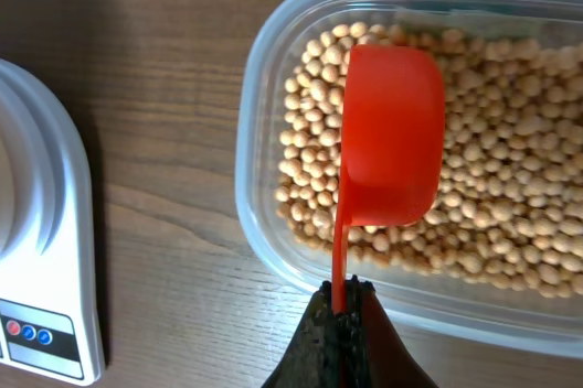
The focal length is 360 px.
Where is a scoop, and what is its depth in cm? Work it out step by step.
Position in the image: (395, 101)
Edges: (340, 177), (436, 184)
Size in the image = √((436 − 340)² + (184 − 177)²) = 96 px
Real size ≈ 2.8 cm
Depth = focal length × real size ÷ size in the image = 360 × 2.8 ÷ 96 = 10.5 cm
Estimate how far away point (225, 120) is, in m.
0.21
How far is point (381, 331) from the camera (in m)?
0.07
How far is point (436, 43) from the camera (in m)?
0.13
